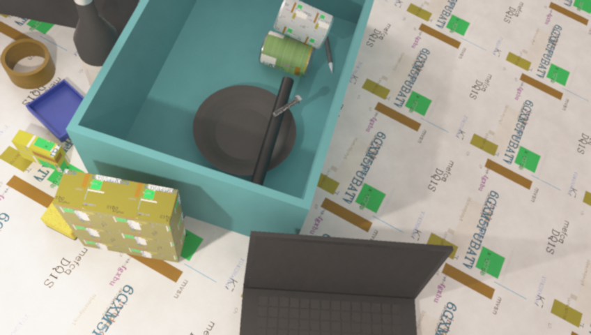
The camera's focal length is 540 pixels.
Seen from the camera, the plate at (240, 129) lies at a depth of 44.2 in.
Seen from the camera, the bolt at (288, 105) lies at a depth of 42.5 in.
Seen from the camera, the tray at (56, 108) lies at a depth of 43.1 in.
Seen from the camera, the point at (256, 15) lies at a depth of 49.8 in.
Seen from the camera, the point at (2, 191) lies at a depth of 39.7 in.
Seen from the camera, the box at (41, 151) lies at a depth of 38.6 in.
